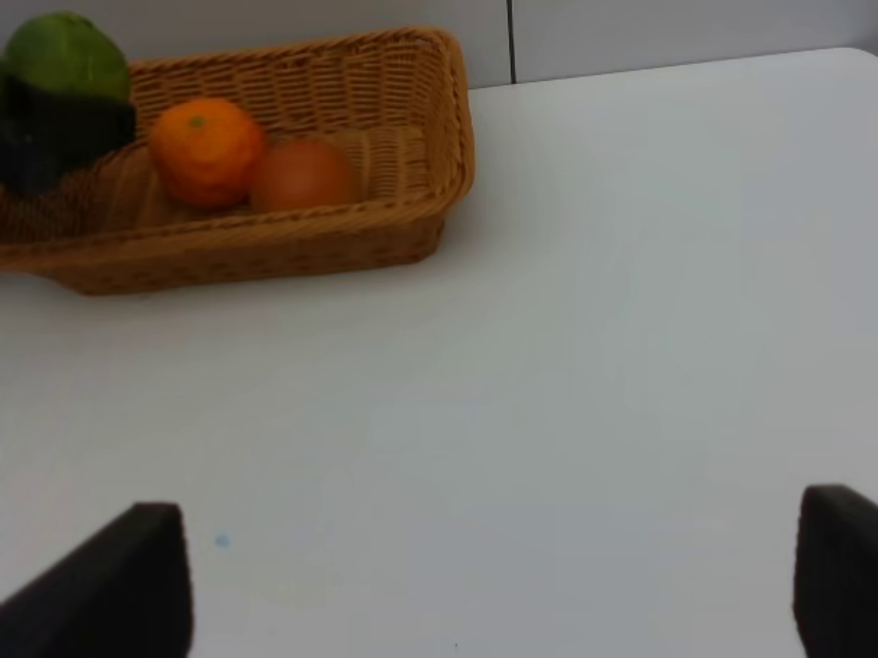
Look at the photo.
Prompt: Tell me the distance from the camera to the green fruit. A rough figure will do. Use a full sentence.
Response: Seen from the camera, the green fruit lies at a depth of 448 millimetres.

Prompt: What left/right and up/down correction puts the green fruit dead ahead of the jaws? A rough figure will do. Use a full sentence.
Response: To face the green fruit head-on, the hand should translate 204 millimetres left and 26 millimetres up.

